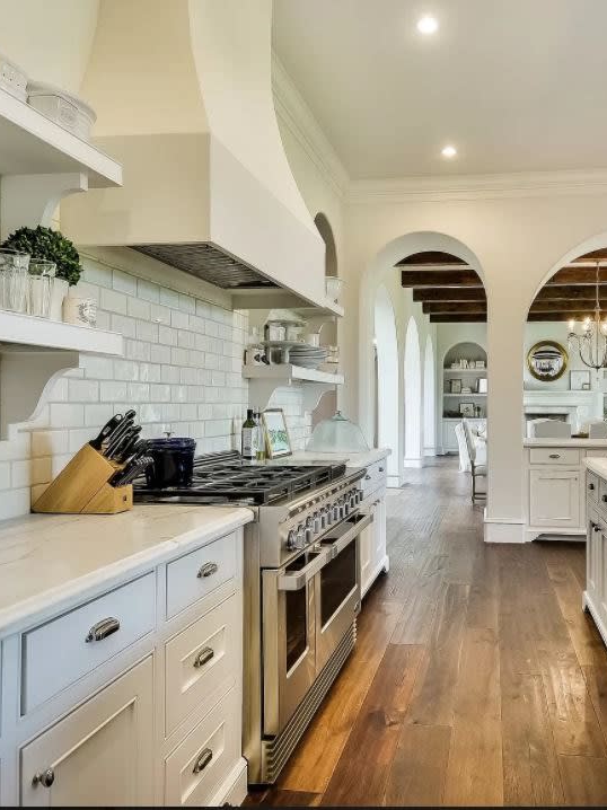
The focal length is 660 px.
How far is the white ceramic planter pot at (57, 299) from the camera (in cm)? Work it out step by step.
Opposite edges: (61, 279), (52, 320)
True size across the line of sight ~ 10.1 cm
Size in pixels = sqrt((61 - 52)**2 + (320 - 279)**2) = 42 px
Distance = focal length * true size / size in pixels = 660 * 10.1 / 42 = 158.7 cm
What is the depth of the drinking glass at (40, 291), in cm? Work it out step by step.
Opposite edges: (41, 259), (41, 317)
True size across the line of sight ~ 13.3 cm
Size in pixels = 317 - 259 = 58 px
Distance = focal length * true size / size in pixels = 660 * 13.3 / 58 = 151.3 cm
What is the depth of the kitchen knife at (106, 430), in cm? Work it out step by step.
Opposite edges: (120, 413), (95, 449)
True size across the line of sight ~ 12.8 cm
Size in pixels = sqrt((120 - 95)**2 + (449 - 413)**2) = 44 px
Distance = focal length * true size / size in pixels = 660 * 12.8 / 44 = 192.0 cm
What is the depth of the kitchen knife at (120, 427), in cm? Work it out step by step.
Opposite edges: (133, 409), (112, 441)
True size across the line of sight ~ 11.3 cm
Size in pixels = sqrt((133 - 112)**2 + (441 - 409)**2) = 38 px
Distance = focal length * true size / size in pixels = 660 * 11.3 / 38 = 196.3 cm
